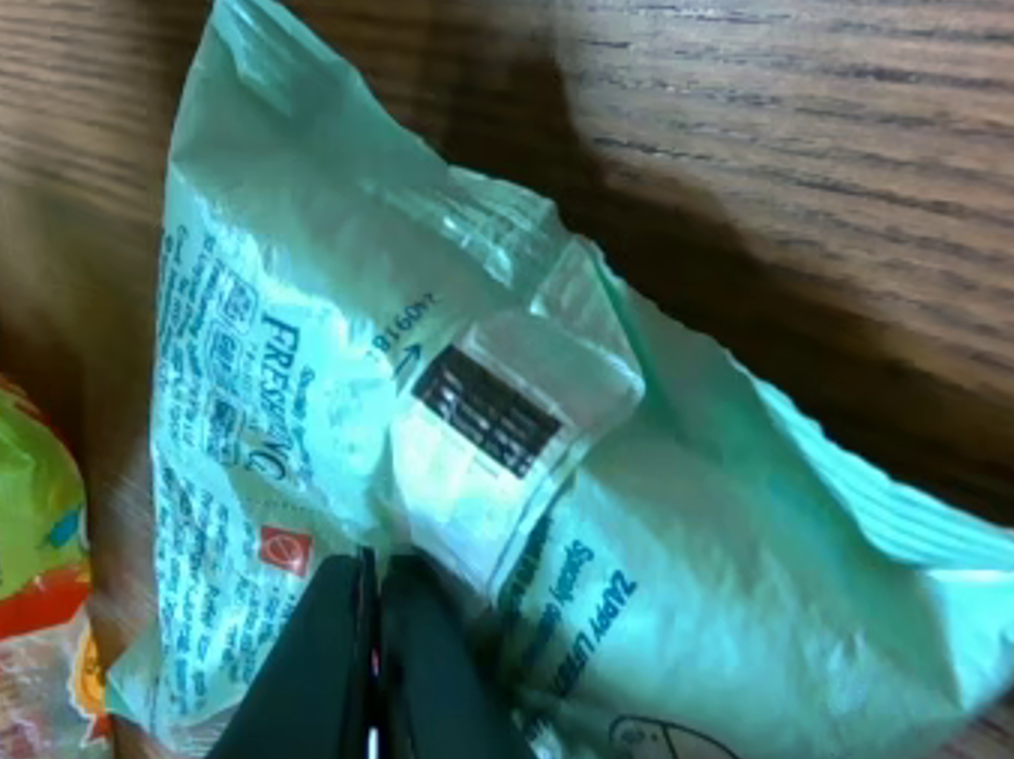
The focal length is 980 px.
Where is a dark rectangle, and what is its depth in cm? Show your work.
Position in the image: (463, 394)
Edge pixels: (429, 370), (538, 449)
Size in the image = sqrt((538 - 429)^2 + (449 - 370)^2) = 135 px
Real size: about 1.0 cm
Depth = focal length * real size / size in the image = 980 * 1.0 / 135 = 7.3 cm
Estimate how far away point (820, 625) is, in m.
0.063
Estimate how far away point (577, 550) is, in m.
0.068
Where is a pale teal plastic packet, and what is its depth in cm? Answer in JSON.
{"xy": [757, 622], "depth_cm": 6.4}
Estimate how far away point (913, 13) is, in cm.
7.1
